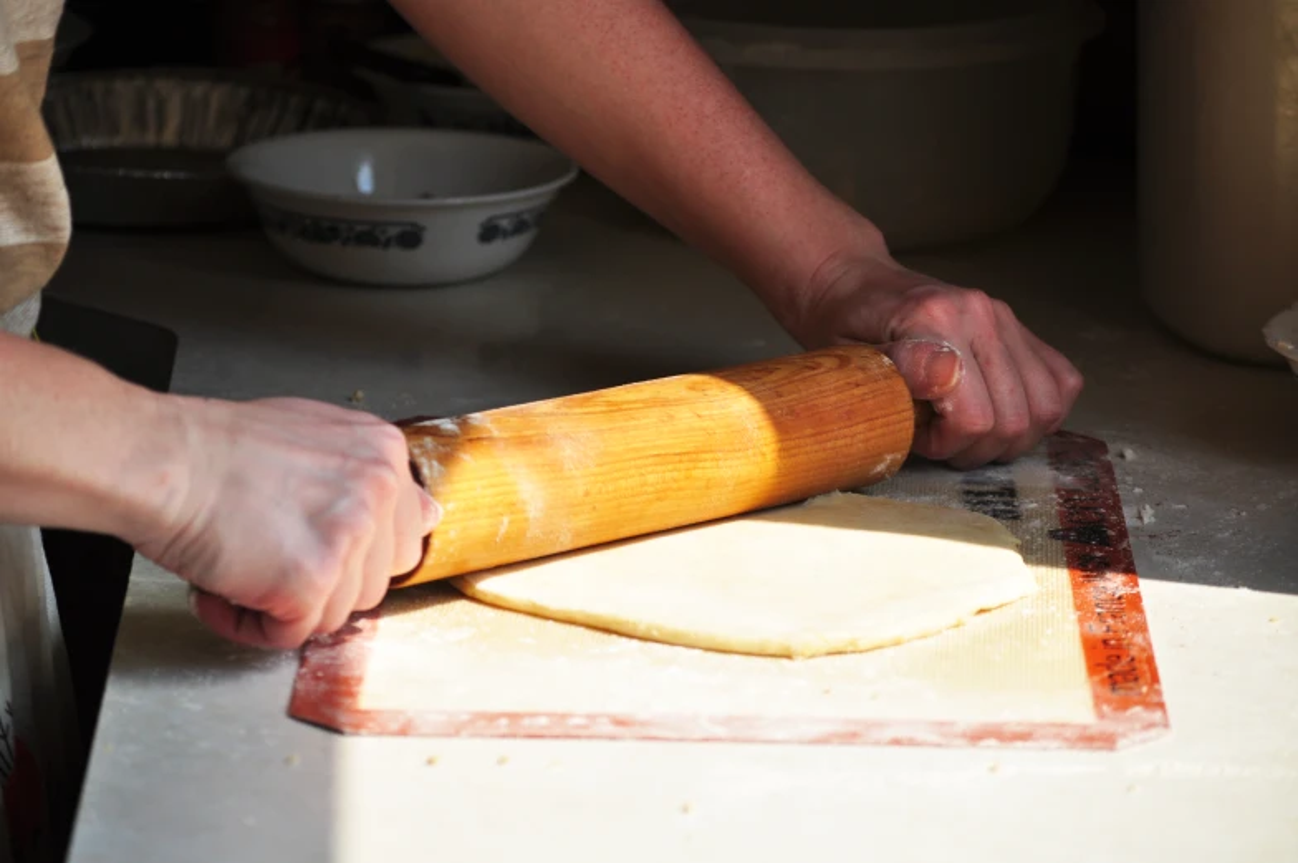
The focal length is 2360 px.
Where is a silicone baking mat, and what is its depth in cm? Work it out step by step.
Pixel: (793, 699)
Endpoints: (290, 706), (1144, 620)
Apparent size = sqrt((1144 - 290)^2 + (706 - 620)^2) = 858 px
True size: about 38.5 cm
Depth = focal length * true size / apparent size = 2360 * 38.5 / 858 = 105.9 cm
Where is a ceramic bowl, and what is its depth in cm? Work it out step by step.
Pixel: (401, 199)
Endpoints: (252, 196), (550, 199)
Apparent size = sqrt((550 - 252)^2 + (199 - 196)^2) = 298 px
True size: about 20.1 cm
Depth = focal length * true size / apparent size = 2360 * 20.1 / 298 = 159.2 cm
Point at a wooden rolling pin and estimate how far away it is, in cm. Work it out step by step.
Pixel: (654, 456)
Endpoints: (441, 501), (913, 406)
Apparent size = sqrt((913 - 441)^2 + (501 - 406)^2) = 481 px
True size: about 23.6 cm
Depth = focal length * true size / apparent size = 2360 * 23.6 / 481 = 115.8 cm
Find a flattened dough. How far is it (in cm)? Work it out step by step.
Pixel: (778, 578)
Endpoints: (461, 588), (1027, 568)
Apparent size = sqrt((1027 - 461)^2 + (588 - 568)^2) = 566 px
True size: about 27.0 cm
Depth = focal length * true size / apparent size = 2360 * 27.0 / 566 = 112.6 cm
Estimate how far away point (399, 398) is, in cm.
138.0
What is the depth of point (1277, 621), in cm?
112.5
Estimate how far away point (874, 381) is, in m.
1.23
